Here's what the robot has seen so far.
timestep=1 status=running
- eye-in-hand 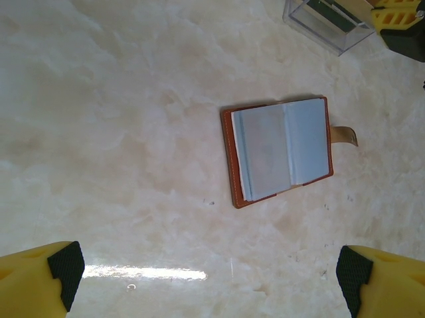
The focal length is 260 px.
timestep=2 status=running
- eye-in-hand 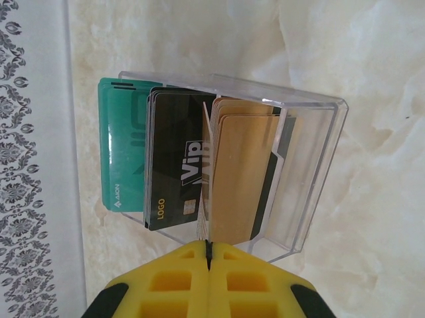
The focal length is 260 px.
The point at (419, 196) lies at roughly 5.1 inches from the camera.
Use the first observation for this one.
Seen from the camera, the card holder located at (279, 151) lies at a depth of 11.3 inches.
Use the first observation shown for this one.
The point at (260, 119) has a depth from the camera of 10.7 inches.
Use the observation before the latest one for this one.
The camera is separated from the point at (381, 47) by 15.4 inches.
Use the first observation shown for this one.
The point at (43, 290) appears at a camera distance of 2.9 inches.
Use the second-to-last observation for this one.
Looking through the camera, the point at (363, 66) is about 14.7 inches away.
